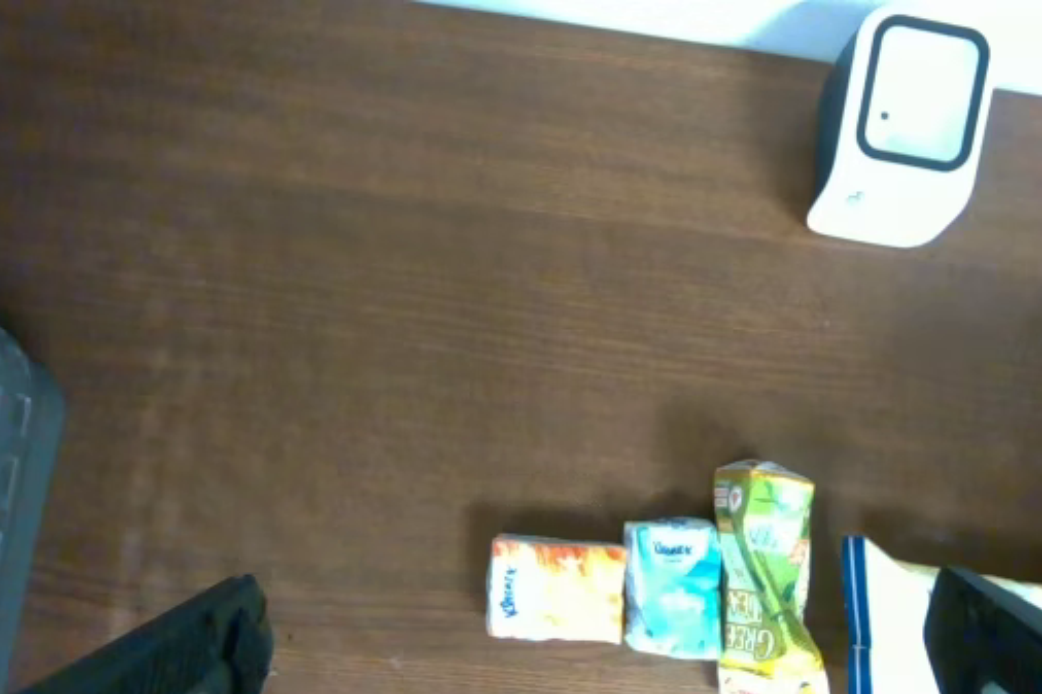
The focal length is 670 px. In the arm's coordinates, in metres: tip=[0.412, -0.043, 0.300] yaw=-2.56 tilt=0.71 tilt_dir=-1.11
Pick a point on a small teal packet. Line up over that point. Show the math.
Small teal packet: pixel (672, 577)
Going straight down, the gripper lands at: (550, 560)
Offset right in the image ≈ 0.067 m
Offset up in the image ≈ -0.009 m
Image right, in the arm's axes = (cos(yaw), sin(yaw)) = (cos(-2.56), sin(-2.56)) = (-0.836, -0.549)
Image up, in the arm's axes = (-sin(yaw), cos(yaw)) = (0.549, -0.836)
Move = offset right × image right + offset up × image up = 0.067 × (-0.836, -0.549) + (-0.009) × (0.549, -0.836) = (-0.061, -0.029) m
New position = tip + move = (0.412, -0.043) + (-0.061, -0.029) = (0.351, -0.072) m
Distance to move = √((-0.061)² + (-0.029)²) = 0.068 m
Lined up already (within 0.02 m)? 0.068 ≥ 0.02, so no
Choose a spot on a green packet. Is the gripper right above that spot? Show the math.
Green packet: pixel (773, 670)
Going straight down, the gripper lands at: (550, 560)
Offset right in the image ≈ 0.117 m
Offset up in the image ≈ -0.055 m
Image right, in the arm's axes = (cos(yaw), sin(yaw)) = (cos(-2.56), sin(-2.56)) = (-0.836, -0.549)
Image up, in the arm's axes = (-sin(yaw), cos(yaw)) = (0.549, -0.836)
Move = offset right × image right + offset up × image up = 0.117 × (-0.836, -0.549) + (-0.055) × (0.549, -0.836) = (-0.128, -0.018) m
New position = tip + move = (0.412, -0.043) + (-0.128, -0.018) = (0.284, -0.061) m
Distance to move = √((-0.128)² + (-0.018)²) = 0.129 m
Lined up (within 0.02 m)? 0.129 ≥ 0.02, so no
